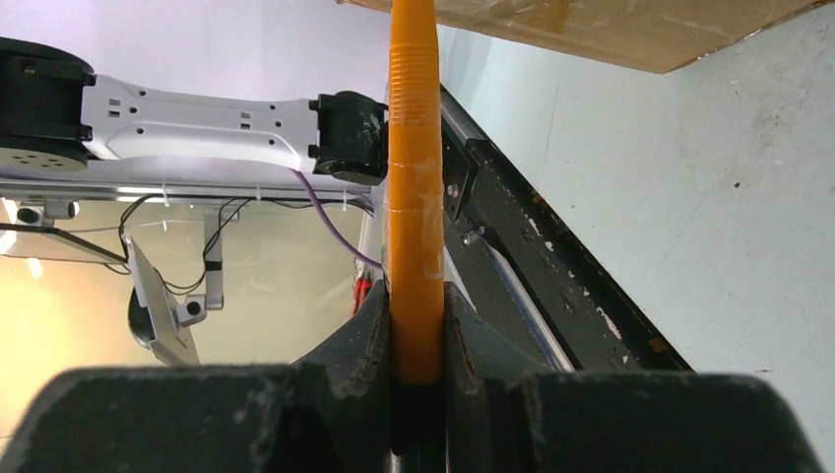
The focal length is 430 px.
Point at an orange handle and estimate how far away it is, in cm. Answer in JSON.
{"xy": [416, 184], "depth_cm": 10.4}
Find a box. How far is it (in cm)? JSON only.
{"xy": [648, 34], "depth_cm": 17.0}
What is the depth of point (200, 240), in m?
0.83
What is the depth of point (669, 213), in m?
0.21
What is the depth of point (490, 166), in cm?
39.1
